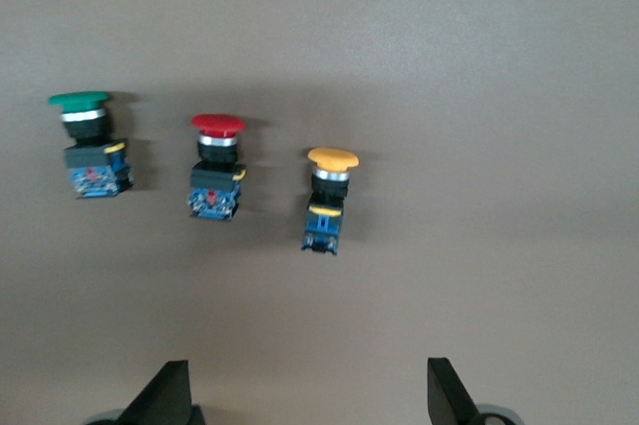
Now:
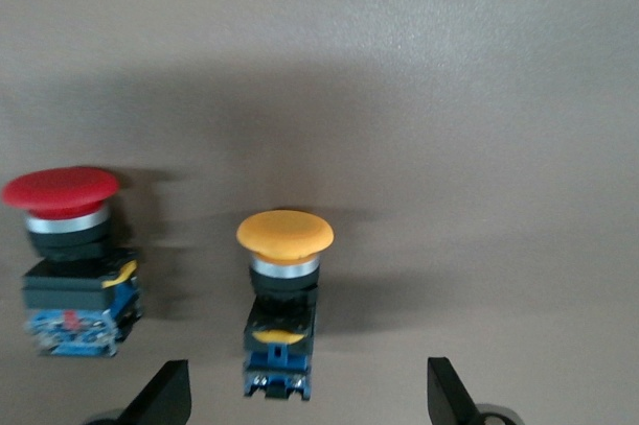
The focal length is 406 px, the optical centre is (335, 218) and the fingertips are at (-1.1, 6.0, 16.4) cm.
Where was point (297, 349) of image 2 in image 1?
[334, 222]
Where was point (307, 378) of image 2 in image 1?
[337, 242]
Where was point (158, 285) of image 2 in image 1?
[252, 189]
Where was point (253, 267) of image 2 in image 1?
[314, 173]
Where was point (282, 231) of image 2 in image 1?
[332, 154]
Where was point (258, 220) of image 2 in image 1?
[318, 150]
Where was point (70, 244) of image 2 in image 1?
[219, 153]
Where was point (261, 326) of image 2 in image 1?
[316, 205]
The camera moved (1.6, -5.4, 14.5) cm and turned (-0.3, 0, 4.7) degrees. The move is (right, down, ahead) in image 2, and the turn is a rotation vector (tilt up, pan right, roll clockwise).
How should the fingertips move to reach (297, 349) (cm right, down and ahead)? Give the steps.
Match in image 1: (334, 222)
Lens distortion: small
Without the rotation = (334, 222) rotated by (0.3, 0, -4.7) degrees = (334, 220)
Shift in y = 220 - 349 = -129 px
Pixels from centre = 220 - 218 = 2 px
Depth = (focal length * move down - pixels from centre * move ahead) / shift = (406 * (-5.4) - 2 * 14.5) / (-129) = (-2192.4 - 29) / (-129) = -2221.4 / (-129) = 17.2 cm
Right of the camera = (x - centre x) * depth / focal length = (297 - 335) * 17.2 / 406 = -1.6 cm
Down from the camera = (y - centre y) * depth / focal length = (349 - 218) * 17.2 / 406 = 5.5 cm
From the fingertips = (right, down, depth) - fingertips = (-1.6, 5.5, 17.2) - (-1.1, 6.0, 16.4) = (-0.5, -0.5, 0.8) cm
Would the fingertips close on that exact spot? maybe
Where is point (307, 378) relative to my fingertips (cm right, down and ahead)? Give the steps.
Match in image 1: (337, 242)
Lens distortion: small
Without the rotation = (337, 242) rotated by (0.3, 0, -4.7) degrees = (339, 240)
Shift in y = 240 - 378 = -138 px
Pixels from centre = 240 - 218 = 22 px
Depth = (focal length * move down - pixels from centre * move ahead) / shift = (406 * (-5.4) - 22 * 14.5) / (-138) = (-2192.4 - 319) / (-138) = -2511.4 / (-138) = 18.2 cm
Right of the camera = (x - centre x) * depth / focal length = (307 - 335) * 18.2 / 406 = -1.3 cm
Down from the camera = (y - centre y) * depth / focal length = (378 - 218) * 18.2 / 406 = 7.2 cm
From the fingertips = (right, down, depth) - fingertips = (-1.3, 7.2, 18.2) - (-1.1, 6.0, 16.4) = (-0.2, 1.2, 1.8) cm
Would the fingertips close on that exact spot? no
